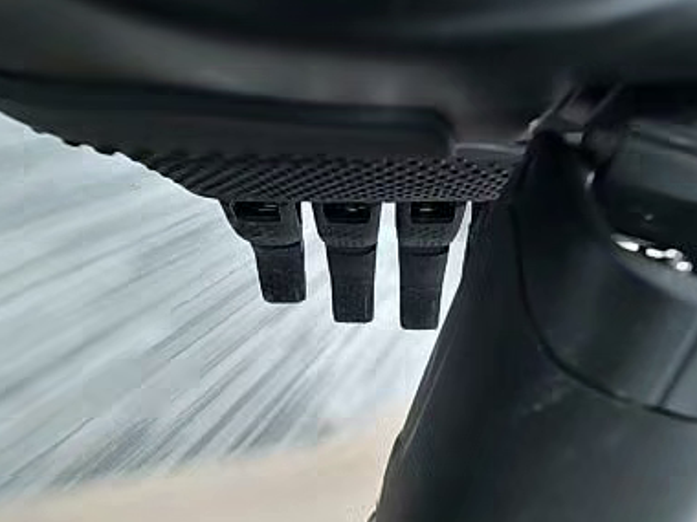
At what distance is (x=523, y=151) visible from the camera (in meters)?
0.07

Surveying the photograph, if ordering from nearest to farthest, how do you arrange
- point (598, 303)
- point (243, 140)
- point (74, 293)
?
1. point (598, 303)
2. point (243, 140)
3. point (74, 293)

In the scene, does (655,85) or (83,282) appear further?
(83,282)

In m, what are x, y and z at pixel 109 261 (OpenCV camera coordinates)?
(-0.377, 0.003, 0.928)

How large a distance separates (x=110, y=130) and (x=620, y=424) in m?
0.07

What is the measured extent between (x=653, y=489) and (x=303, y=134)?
53mm

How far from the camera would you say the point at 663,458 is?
1.93 inches

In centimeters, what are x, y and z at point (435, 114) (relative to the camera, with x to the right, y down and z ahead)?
(1.0, -1.7, 6.4)

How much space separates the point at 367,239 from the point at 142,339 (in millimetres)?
859

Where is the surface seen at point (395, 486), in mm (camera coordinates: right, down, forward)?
(6, 30, 71)

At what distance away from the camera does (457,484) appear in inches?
2.36

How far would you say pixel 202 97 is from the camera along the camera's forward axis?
0.06 meters

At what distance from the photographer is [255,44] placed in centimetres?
5.6

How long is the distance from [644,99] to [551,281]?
19 millimetres

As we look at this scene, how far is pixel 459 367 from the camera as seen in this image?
0.203 ft

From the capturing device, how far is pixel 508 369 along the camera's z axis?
55 mm

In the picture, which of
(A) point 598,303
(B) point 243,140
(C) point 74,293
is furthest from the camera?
(C) point 74,293

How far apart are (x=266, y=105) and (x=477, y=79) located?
2.3cm

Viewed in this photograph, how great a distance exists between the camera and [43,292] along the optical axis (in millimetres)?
845

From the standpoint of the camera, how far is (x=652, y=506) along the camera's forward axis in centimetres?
5.1

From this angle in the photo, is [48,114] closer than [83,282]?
Yes

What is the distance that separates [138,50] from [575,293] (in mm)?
48
